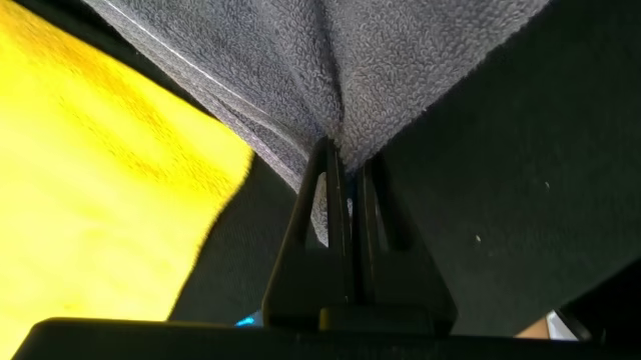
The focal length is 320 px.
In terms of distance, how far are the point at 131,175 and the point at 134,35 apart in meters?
0.07

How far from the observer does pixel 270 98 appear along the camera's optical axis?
0.455ft

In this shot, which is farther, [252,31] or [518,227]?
[518,227]

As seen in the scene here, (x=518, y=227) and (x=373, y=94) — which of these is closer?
(x=373, y=94)

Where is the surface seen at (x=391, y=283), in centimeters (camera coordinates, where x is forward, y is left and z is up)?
(7.8, -1.8, -2.5)

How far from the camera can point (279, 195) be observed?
0.17 m

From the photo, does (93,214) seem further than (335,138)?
Yes

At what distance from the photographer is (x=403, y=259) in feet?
0.27

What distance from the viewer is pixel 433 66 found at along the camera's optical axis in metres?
0.12

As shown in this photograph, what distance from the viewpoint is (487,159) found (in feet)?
0.52

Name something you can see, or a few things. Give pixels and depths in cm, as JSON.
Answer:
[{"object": "grey towel", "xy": [299, 60], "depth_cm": 13.0}, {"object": "yellow towel", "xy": [90, 200], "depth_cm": 17.4}]

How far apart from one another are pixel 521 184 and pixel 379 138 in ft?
0.30

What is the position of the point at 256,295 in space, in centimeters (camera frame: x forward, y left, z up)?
(19.7, 3.5, -7.1)

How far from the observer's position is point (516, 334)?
8.13 inches

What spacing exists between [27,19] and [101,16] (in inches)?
1.25

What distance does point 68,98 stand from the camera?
14.5 centimetres

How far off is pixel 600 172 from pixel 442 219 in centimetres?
7.7

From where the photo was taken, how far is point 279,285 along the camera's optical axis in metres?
0.08
